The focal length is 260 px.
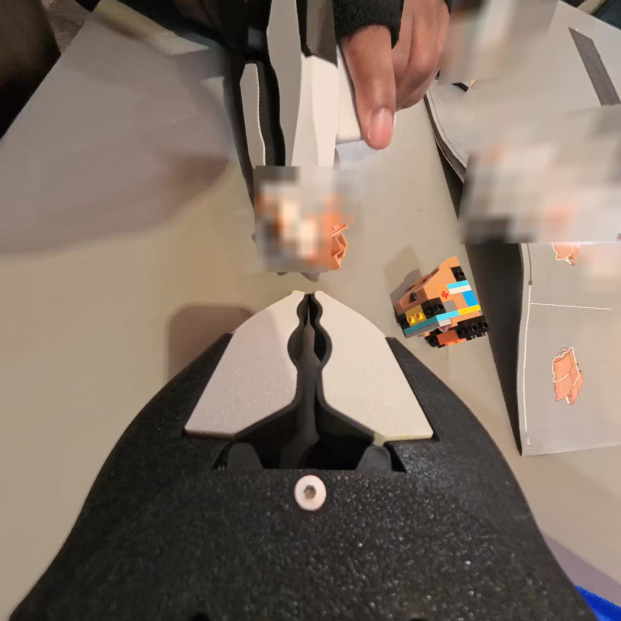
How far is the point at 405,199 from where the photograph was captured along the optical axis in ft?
0.70

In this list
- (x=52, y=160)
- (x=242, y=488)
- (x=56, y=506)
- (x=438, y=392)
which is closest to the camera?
(x=242, y=488)

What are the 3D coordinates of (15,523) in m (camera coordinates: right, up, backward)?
(-0.118, -0.085, -0.104)

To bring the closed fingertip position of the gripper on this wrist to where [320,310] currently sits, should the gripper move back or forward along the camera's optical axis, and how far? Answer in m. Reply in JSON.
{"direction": "back", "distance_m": 0.032}

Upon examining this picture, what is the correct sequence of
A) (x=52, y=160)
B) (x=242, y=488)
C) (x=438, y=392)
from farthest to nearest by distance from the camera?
1. (x=52, y=160)
2. (x=438, y=392)
3. (x=242, y=488)

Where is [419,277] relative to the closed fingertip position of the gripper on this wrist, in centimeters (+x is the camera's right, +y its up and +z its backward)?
(8.1, 1.6, -4.7)

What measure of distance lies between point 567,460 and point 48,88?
0.41 m

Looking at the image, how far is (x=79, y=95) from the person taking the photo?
171 millimetres

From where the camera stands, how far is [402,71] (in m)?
0.14

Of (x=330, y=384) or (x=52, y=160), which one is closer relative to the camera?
(x=330, y=384)

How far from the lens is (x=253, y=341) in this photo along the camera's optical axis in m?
0.09

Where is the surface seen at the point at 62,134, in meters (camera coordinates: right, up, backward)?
(-0.152, 0.108, -0.160)

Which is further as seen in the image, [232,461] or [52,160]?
[52,160]

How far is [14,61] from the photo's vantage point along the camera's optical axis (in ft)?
0.50

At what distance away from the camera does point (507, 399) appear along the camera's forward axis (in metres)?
0.18

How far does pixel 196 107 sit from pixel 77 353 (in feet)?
0.60

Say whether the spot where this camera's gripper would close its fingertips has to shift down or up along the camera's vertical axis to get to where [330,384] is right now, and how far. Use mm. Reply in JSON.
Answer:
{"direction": "down", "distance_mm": 30}

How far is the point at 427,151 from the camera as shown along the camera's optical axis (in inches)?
9.40

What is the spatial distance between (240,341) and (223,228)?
0.335 feet

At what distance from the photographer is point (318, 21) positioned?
0.303 ft

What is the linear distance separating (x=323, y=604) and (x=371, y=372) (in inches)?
2.05

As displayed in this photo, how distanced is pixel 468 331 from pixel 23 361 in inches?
8.79

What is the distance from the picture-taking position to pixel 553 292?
0.570ft

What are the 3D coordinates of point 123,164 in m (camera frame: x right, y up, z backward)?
(-0.117, 0.092, -0.164)

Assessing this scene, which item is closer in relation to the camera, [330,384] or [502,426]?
[330,384]

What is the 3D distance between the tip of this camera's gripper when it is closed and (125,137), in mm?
162

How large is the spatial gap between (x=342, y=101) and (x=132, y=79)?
0.572 ft
